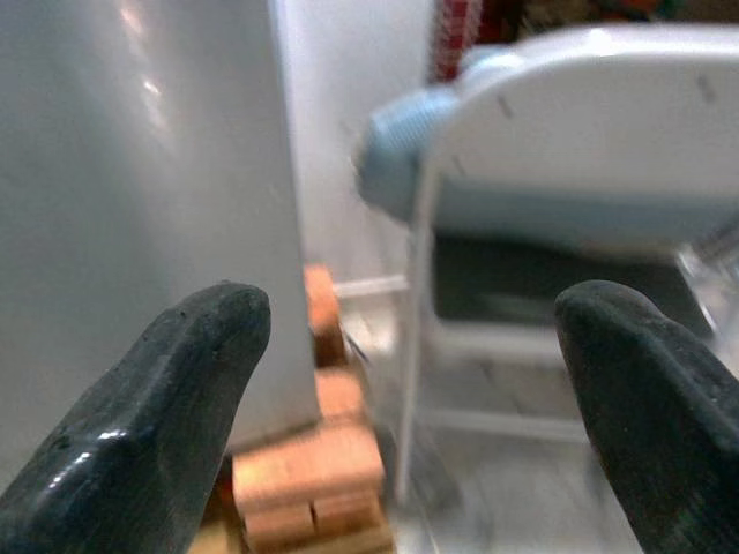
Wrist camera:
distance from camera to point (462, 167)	0.471m
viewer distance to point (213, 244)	0.452m
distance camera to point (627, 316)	0.079m
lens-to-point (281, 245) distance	0.475m
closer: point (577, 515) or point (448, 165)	point (448, 165)
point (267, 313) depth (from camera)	0.103m
